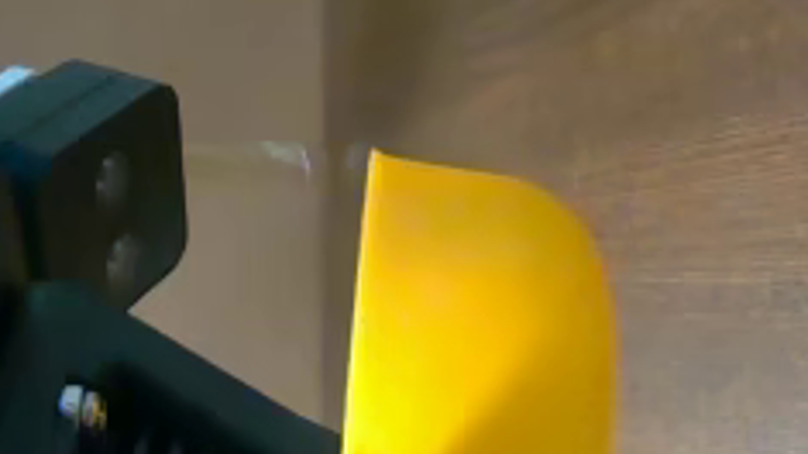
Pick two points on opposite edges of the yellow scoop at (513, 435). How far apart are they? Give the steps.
Physical span ≈ 2.8 cm
Endpoints: (345, 423), (609, 442)
Apparent span = √((609 - 345)² + (442 - 423)²) = 265 px
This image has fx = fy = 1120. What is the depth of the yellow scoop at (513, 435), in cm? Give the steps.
Depth = focal length × physical span / apparent span = 1120 × 2.8 / 265 = 11.8 cm
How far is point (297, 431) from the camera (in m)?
0.16
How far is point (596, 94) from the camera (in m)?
0.43
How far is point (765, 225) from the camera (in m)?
0.33
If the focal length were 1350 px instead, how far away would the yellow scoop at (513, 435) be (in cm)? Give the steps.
Depth = focal length × physical span / apparent span = 1350 × 2.8 / 265 = 14.3 cm
